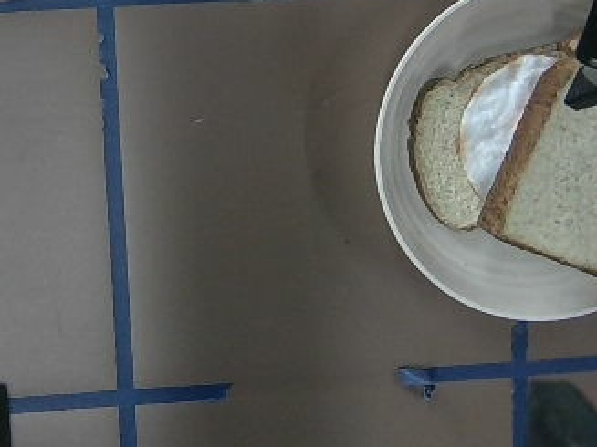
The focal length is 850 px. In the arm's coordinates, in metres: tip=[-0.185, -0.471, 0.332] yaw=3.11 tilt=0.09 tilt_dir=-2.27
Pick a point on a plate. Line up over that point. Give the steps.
Plate: at (528, 11)
Going straight down, the gripper lands at: (190, 174)
Offset right in the picture ≈ 0.195 m
Offset up in the picture ≈ 0.092 m
Picture right, in the arm's axes = (cos(yaw), sin(yaw)) = (cos(3.11), sin(3.11)) = (-1.000, 0.032)
Picture up, in the arm's axes = (-sin(yaw), cos(yaw)) = (-0.032, -1.000)
Move = offset right × picture right + offset up × picture up = 0.195 × (-1.000, 0.032) + 0.092 × (-0.032, -1.000) = (-0.198, -0.086) m
Goal = tip + move = (-0.185, -0.471) + (-0.198, -0.086) = (-0.383, -0.557) m
Length of the move = √((-0.198)² + (-0.086)²) = 0.216 m
Lined up already (within 0.02 m)? 0.216 ≥ 0.02, so no
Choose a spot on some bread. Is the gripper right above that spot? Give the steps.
Bread: at (577, 197)
Going straight down, the gripper lands at: (190, 174)
Offset right in the picture ≈ 0.210 m
Offset up in the picture ≈ -0.012 m
Picture right, in the arm's axes = (cos(yaw), sin(yaw)) = (cos(3.11), sin(3.11)) = (-1.000, 0.032)
Picture up, in the arm's axes = (-sin(yaw), cos(yaw)) = (-0.032, -1.000)
Move = offset right × picture right + offset up × picture up = 0.210 × (-1.000, 0.032) + (-0.012) × (-0.032, -1.000) = (-0.210, 0.019) m
Goal = tip + move = (-0.185, -0.471) + (-0.210, 0.019) = (-0.395, -0.452) m
Length of the move = √((-0.210)² + 0.019²) = 0.211 m
Lined up (within 0.02 m)? 0.211 ≥ 0.02, so no
